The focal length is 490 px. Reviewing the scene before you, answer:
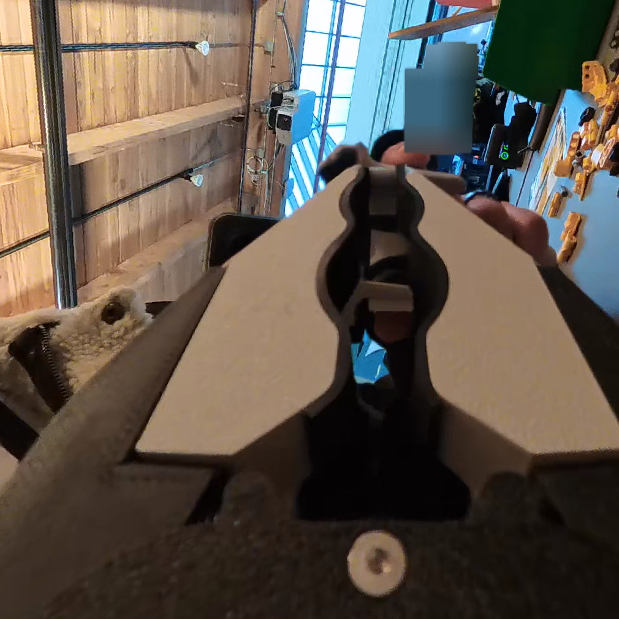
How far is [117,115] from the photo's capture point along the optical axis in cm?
391.8

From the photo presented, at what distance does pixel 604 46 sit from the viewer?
14.88 inches

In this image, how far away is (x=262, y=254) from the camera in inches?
3.95

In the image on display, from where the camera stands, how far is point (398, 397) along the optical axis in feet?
1.123

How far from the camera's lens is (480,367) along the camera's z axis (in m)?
0.075

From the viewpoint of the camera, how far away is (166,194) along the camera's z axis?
16.072 ft

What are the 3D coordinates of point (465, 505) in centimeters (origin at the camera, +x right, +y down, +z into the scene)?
(9.6, 11.2, 30.7)

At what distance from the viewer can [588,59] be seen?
0.403 metres

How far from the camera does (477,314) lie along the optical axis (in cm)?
8.2

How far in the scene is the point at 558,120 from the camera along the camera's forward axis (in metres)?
0.522
